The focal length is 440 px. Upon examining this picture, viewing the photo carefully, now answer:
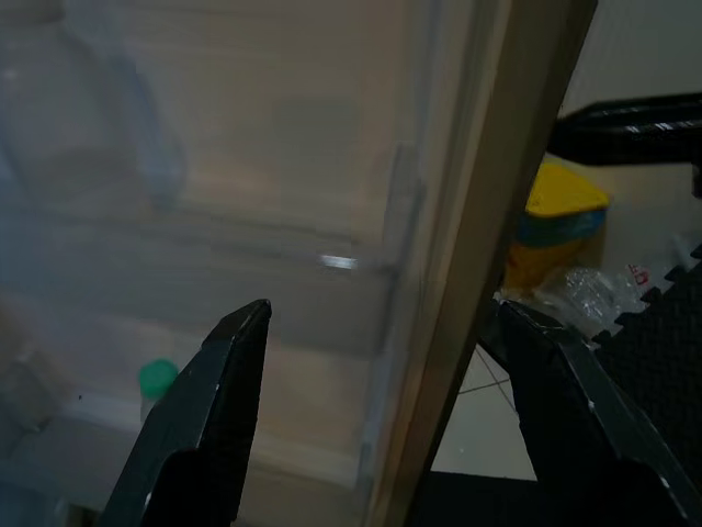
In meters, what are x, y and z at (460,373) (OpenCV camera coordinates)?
(0.082, 0.086, 0.344)

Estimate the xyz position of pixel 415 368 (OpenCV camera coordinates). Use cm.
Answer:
(4.5, 7.8, 32.8)

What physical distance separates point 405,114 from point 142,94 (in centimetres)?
15.3

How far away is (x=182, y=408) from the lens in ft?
0.232

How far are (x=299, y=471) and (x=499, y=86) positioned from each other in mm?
402

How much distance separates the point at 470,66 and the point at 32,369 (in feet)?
1.703

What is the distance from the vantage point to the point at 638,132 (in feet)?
0.712

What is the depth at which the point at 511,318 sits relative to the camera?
0.103 m

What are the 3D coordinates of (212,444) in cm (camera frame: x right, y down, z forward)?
(-2.2, 2.7, 6.6)

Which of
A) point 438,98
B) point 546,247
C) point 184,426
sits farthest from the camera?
point 546,247

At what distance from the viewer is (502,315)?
110mm

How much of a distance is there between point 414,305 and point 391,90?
12.9 centimetres

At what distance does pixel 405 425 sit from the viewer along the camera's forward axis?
38.5cm

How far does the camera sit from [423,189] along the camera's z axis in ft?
0.748

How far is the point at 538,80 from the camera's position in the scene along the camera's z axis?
0.200m

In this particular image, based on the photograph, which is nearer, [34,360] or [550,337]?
[550,337]

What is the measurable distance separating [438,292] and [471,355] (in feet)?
0.276

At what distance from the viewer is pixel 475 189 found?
9.39 inches

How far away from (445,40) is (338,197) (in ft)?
0.344

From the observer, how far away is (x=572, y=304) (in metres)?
0.983

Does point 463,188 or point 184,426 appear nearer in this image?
point 184,426

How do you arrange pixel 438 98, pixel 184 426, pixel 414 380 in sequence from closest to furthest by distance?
pixel 184 426
pixel 438 98
pixel 414 380

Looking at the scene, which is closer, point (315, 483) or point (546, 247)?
point (315, 483)
